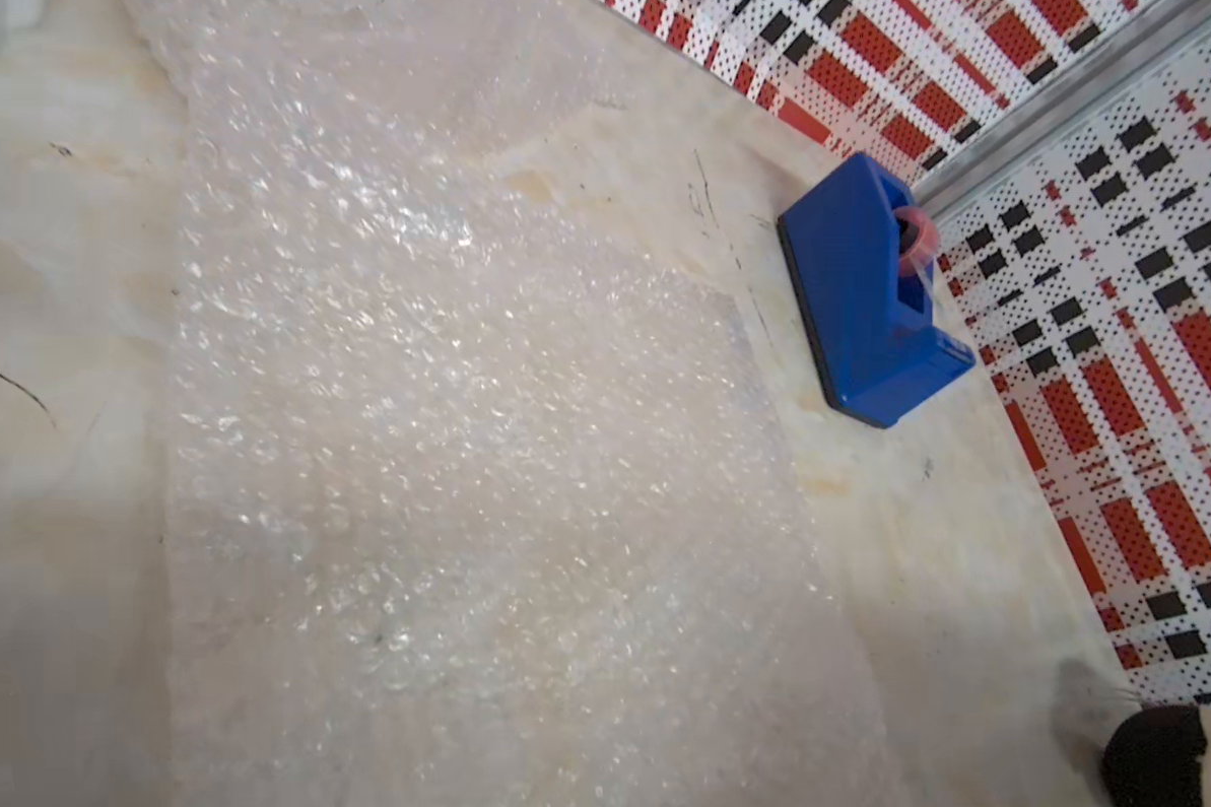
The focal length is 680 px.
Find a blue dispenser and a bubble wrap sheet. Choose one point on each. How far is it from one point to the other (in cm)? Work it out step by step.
Blue dispenser: pixel (887, 356), depth ≈ 39.9 cm
Bubble wrap sheet: pixel (522, 686), depth ≈ 22.1 cm
Gap in the image plane ≈ 25.3 cm
Depth gap = 39.9 - 22.1 = 17.8 cm
Straight-line distance = sqrt(gap in the image plane^2 + depth gap^2) = sqrt(25.3^2 + 17.8^2) = 30.9 cm
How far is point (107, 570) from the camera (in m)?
0.17
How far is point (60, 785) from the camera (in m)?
0.15
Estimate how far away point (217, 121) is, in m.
0.24
